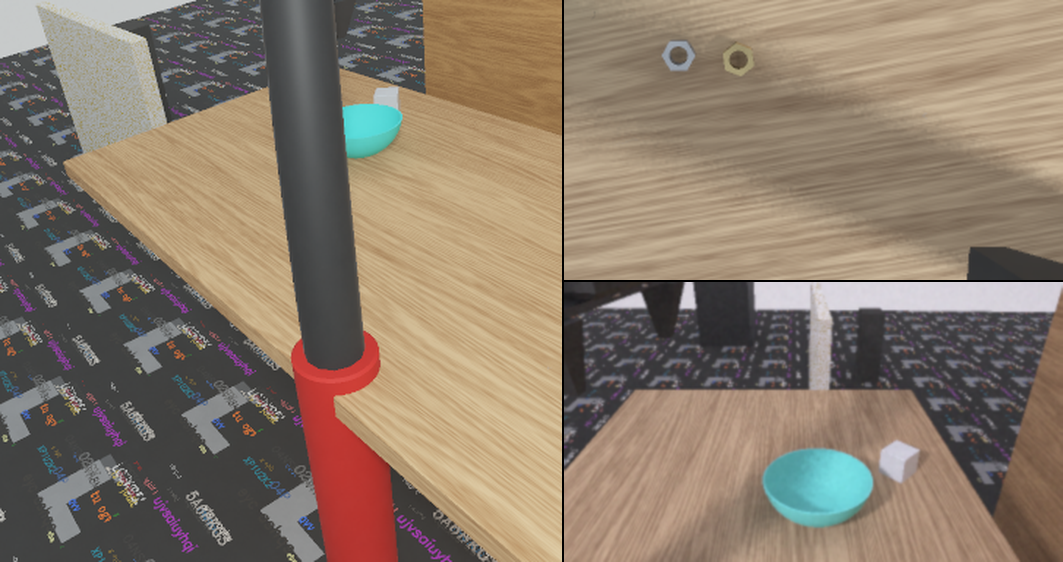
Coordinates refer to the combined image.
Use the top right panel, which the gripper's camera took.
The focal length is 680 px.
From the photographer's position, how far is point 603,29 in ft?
1.22

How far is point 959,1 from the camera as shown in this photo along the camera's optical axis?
383 millimetres

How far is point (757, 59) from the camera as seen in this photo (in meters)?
0.38

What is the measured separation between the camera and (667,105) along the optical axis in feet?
1.26

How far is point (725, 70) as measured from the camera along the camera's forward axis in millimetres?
374

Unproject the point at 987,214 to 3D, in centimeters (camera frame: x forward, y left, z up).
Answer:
(41.9, -10.2, -4.4)

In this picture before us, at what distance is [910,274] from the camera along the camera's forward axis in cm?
42.6

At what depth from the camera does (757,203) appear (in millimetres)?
406

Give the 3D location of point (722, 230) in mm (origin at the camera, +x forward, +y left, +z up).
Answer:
(409, 55, -55)

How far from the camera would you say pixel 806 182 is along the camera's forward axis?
405 millimetres

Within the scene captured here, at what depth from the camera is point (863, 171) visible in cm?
40.6
